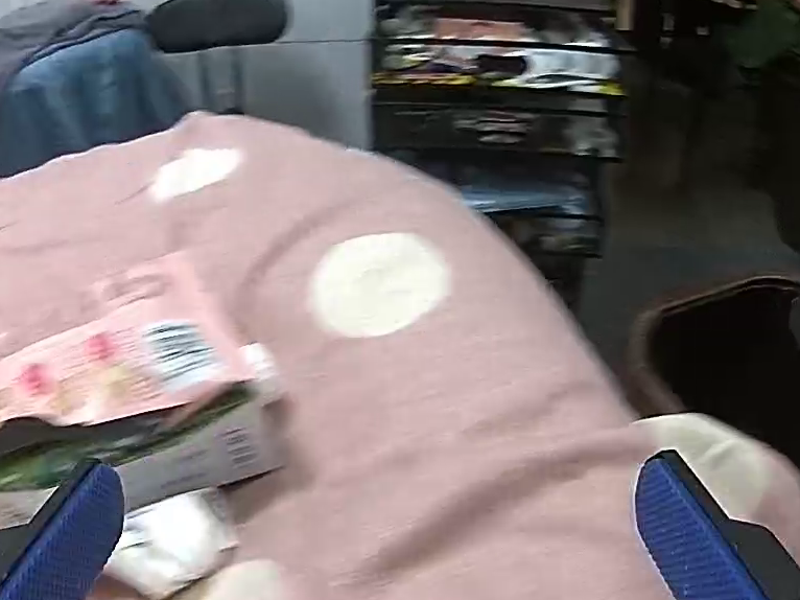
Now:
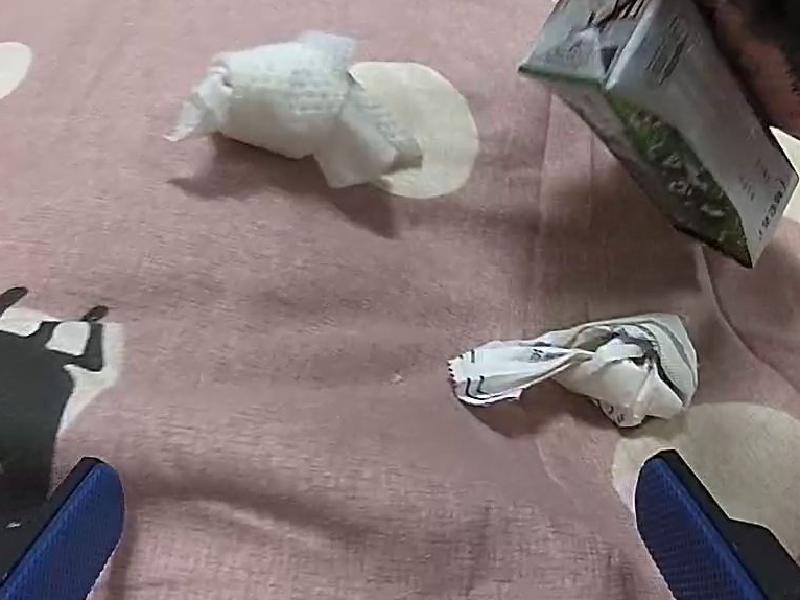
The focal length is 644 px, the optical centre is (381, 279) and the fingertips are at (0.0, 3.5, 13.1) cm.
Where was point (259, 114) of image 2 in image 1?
out of view
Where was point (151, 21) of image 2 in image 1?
out of view
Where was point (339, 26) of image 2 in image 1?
out of view
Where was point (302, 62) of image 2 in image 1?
out of view
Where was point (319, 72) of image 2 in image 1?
out of view
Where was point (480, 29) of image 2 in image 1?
[83, 269]
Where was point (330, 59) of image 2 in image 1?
out of view
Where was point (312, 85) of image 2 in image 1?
out of view
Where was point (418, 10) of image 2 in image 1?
[35, 273]
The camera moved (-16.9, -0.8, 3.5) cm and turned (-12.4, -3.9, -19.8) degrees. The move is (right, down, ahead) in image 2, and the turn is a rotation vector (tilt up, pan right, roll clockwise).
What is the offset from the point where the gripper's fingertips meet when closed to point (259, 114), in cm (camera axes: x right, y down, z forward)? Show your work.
In image 1: out of view, so can't triangulate
Depth ≈ 19.9 cm
Right of the camera ≈ -3.9 cm
Down from the camera ≈ -5.3 cm
Offset = (right, down, depth) − fingertips = (-3.9, -5.3, 19.9) − (0.0, 3.5, 13.1) = (-3.9, -8.8, 6.8) cm
If I closed now, would that point be between the fingertips? no
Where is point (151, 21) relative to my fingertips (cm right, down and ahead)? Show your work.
In image 1: out of view, so can't triangulate
Depth ≈ 26.8 cm
Right of the camera ≈ -10.7 cm
Down from the camera ≈ -12.0 cm
Offset = (right, down, depth) − fingertips = (-10.7, -12.0, 26.8) − (0.0, 3.5, 13.1) = (-10.7, -15.5, 13.7) cm
If I closed now, would that point be between the fingertips? no
